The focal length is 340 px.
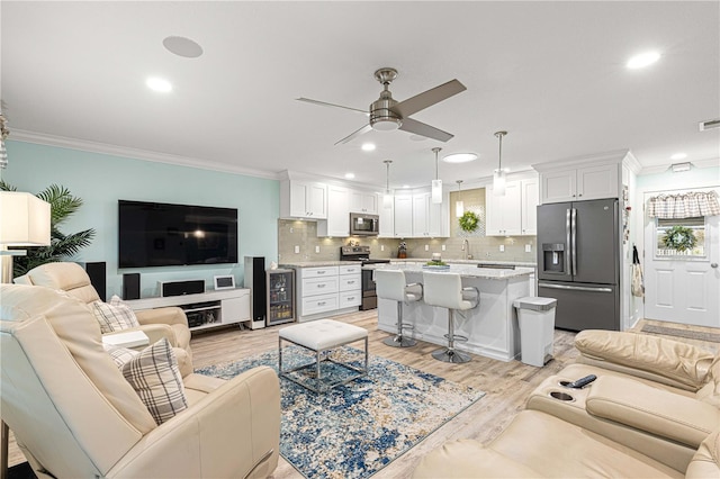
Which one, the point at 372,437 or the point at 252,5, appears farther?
the point at 372,437

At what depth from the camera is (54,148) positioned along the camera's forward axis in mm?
3740

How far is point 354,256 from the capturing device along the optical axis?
22.1 feet

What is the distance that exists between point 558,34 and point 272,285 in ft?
14.7

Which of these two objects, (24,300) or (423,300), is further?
(423,300)

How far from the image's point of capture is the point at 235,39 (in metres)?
1.96

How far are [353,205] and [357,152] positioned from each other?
85.1 inches

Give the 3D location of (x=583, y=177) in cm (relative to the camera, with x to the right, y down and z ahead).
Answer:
(308, -86, 467)

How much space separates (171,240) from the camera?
14.7 ft

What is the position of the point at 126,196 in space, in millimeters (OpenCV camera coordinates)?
(-2892, -537, 4199)

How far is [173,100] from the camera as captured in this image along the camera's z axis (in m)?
2.76

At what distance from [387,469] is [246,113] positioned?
292cm

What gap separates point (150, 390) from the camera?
1.27 metres

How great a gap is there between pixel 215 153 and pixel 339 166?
174 centimetres

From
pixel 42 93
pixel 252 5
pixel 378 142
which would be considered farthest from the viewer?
pixel 378 142

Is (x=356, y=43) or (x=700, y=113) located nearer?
(x=356, y=43)

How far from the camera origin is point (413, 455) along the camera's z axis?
200 cm

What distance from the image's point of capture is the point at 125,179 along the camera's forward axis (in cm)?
420

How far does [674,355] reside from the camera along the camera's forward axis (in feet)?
5.69

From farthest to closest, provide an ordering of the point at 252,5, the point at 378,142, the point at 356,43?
the point at 378,142
the point at 356,43
the point at 252,5

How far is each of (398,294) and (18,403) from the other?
127 inches

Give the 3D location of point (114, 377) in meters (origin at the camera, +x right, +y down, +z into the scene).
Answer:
(-0.78, 0.44, 1.08)

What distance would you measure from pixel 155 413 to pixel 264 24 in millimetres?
1906
